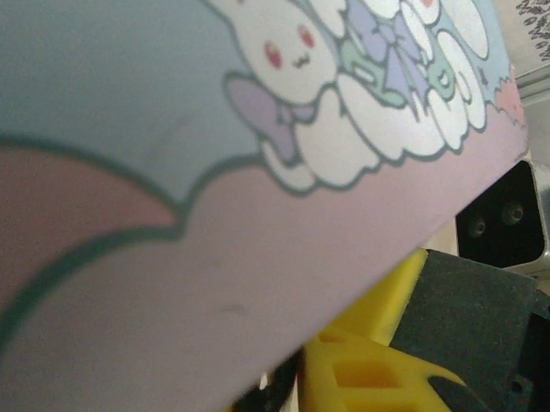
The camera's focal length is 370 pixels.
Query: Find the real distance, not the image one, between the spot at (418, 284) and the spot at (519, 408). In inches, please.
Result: 1.6 inches
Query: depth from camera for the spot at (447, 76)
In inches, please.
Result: 2.6 inches
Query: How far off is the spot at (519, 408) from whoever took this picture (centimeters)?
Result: 9.1 centimeters
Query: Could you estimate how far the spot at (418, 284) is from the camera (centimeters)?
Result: 9.1 centimeters
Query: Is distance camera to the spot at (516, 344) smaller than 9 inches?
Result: yes
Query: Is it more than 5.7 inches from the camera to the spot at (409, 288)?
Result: no
